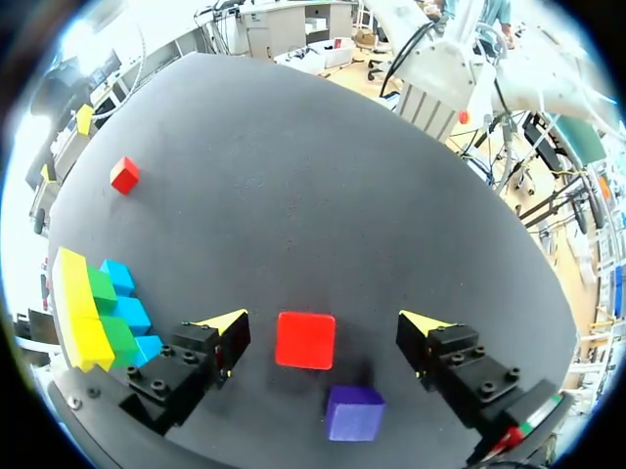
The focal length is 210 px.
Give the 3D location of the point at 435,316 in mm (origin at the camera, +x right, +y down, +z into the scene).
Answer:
(85, 58, 130)

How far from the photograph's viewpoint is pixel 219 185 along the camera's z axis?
163 millimetres

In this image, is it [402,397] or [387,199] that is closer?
[402,397]

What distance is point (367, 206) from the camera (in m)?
0.157

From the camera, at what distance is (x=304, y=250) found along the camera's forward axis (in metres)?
0.145

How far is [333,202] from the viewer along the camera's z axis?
0.517 ft

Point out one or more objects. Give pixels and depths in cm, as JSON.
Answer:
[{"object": "purple cube", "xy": [354, 412], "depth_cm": 8.4}]

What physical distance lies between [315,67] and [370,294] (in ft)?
6.503

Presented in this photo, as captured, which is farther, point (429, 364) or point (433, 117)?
point (433, 117)

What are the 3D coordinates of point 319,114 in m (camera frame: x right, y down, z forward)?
(-0.003, -0.133, 0.192)

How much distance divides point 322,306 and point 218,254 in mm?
87

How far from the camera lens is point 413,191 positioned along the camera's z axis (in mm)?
162

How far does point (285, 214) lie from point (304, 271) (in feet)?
0.151

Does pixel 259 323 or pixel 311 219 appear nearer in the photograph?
pixel 259 323

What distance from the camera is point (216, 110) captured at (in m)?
0.201

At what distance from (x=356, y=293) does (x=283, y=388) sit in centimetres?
8.6

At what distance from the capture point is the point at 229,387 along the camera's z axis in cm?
11.1

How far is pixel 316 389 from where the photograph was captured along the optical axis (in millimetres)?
114
